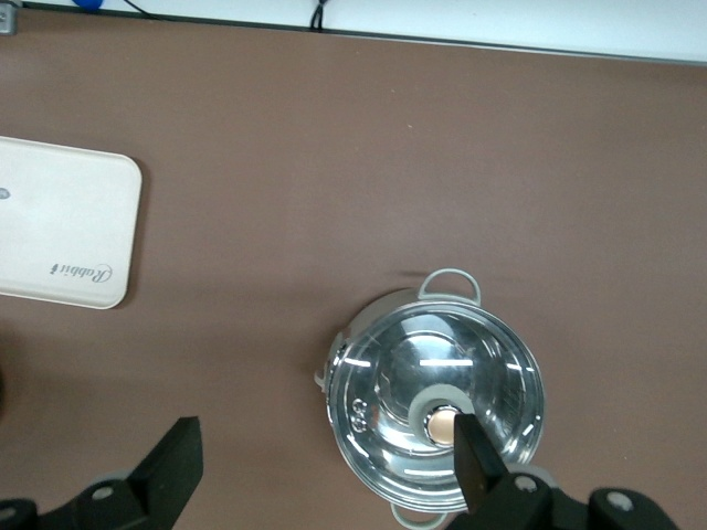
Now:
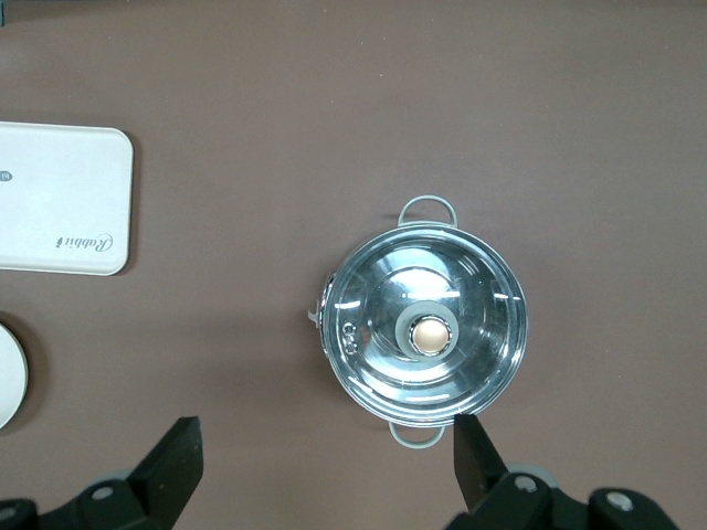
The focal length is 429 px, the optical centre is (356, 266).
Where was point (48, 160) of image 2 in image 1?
[49, 181]
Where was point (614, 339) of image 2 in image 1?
[625, 420]
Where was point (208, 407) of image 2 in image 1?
hidden
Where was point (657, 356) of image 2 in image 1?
[667, 441]
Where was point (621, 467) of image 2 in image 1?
out of view
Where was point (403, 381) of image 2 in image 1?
[410, 451]
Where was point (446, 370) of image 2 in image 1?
[453, 445]
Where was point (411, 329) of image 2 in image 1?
[427, 416]
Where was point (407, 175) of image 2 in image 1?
[428, 232]
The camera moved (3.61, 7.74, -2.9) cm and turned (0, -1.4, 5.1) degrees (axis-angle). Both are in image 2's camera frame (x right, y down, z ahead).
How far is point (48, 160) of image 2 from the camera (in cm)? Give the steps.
In image 1: (49, 181)
Lens distortion: small
With the camera's turn undone = (49, 181) rotated by (0, 1.4, -5.1) degrees = (58, 209)
Parallax in y = 209 − 160 = 49 px
Pixels from centre = 209 − 266 = -57 px
Depth = (focal length × move down − pixels from centre × move ahead) / parallax = (429 × 7.74 − (-57) × (-2.9)) / 49 = (3320.46 − 165.3) / 49 = 3155.16 / 49 = 64.4 cm
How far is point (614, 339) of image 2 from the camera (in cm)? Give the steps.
In image 1: (625, 420)
Lens distortion: small
With the camera's turn undone = (625, 420) rotated by (0, 1.4, -5.1) degrees = (653, 397)
Parallax in y = 397 − 339 = 58 px
Pixels from centre = 397 − 266 = 131 px
Depth = (focal length × move down − pixels from centre × move ahead) / parallax = (429 × 7.74 − 131 × (-2.9)) / 58 = (3320.46 − (-379.9)) / 58 = 3700.36 / 58 = 63.8 cm
